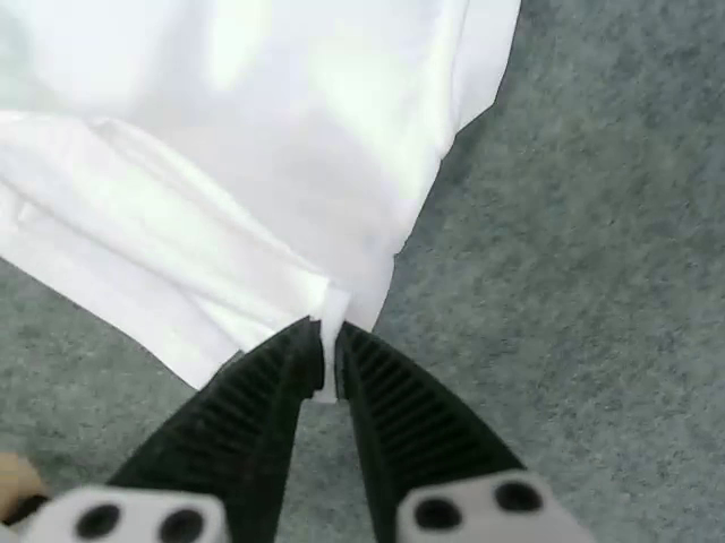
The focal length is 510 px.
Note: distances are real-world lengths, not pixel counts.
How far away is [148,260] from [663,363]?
254 mm

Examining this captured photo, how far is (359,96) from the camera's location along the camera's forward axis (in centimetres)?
19.4

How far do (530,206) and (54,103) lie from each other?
19.4 centimetres

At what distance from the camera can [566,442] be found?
27.6 centimetres

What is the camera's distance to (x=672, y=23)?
21.7 cm

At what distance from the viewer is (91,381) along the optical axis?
0.740ft

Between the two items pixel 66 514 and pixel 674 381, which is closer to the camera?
pixel 66 514

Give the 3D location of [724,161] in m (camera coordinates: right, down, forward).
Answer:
(0.172, -0.048, 0.241)

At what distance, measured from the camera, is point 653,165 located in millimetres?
235

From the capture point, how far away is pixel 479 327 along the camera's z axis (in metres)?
0.25

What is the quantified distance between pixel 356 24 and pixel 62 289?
0.498 ft

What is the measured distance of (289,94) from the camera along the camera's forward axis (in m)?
0.19

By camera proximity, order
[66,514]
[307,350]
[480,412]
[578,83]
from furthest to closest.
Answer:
[480,412] → [578,83] → [307,350] → [66,514]

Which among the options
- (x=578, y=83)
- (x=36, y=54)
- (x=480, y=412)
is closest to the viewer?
(x=36, y=54)

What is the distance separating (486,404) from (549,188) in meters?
0.11

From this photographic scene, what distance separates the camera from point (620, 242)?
24.4cm

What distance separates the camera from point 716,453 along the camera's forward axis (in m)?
0.29

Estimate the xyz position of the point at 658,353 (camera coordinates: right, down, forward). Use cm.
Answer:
(15.6, 4.6, 26.7)

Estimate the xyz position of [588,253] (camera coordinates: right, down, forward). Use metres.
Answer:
(0.109, -0.005, 0.243)

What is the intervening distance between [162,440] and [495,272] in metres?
0.18

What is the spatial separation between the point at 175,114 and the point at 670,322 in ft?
0.83

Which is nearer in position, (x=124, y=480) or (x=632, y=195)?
(x=124, y=480)

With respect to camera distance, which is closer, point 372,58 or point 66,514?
point 66,514
